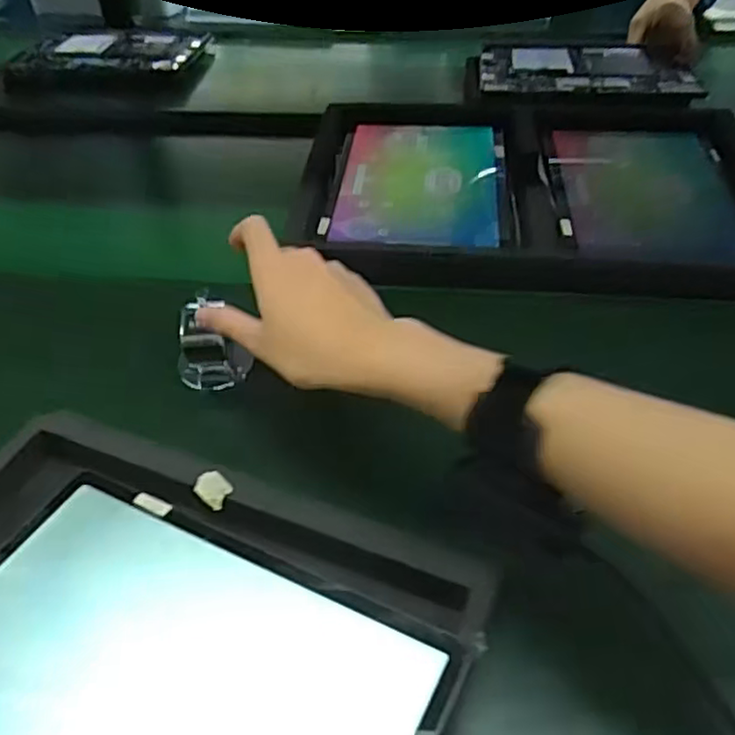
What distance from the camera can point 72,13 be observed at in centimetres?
124.5

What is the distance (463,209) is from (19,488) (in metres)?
0.434

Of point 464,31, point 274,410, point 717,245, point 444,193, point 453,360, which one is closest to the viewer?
point 453,360

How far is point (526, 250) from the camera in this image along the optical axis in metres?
0.576

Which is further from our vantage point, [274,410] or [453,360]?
[274,410]

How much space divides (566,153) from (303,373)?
48.2cm

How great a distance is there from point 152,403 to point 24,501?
0.360m

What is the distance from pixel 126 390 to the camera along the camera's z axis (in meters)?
0.773

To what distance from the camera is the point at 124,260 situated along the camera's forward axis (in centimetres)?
133.3

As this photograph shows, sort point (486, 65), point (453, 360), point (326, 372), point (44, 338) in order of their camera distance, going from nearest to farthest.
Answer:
point (453, 360)
point (326, 372)
point (44, 338)
point (486, 65)

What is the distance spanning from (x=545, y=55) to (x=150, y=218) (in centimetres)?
78.4

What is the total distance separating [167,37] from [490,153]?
65.1 cm

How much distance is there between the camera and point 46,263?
1311 mm

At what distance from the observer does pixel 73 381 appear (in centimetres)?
74.8

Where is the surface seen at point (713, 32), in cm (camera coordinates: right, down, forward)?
(63.9, -62.0, 124.4)

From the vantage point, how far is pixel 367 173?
0.695 m

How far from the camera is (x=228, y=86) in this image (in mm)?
952

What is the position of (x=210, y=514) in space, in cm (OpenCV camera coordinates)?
(-8.7, 8.1, 37.3)

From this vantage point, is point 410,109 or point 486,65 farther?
point 486,65

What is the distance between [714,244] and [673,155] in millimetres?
164

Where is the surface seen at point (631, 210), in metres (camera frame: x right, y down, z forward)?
(0.253, -0.150, 0.647)

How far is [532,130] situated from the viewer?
29.52 inches

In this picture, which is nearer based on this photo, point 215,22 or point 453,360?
point 453,360
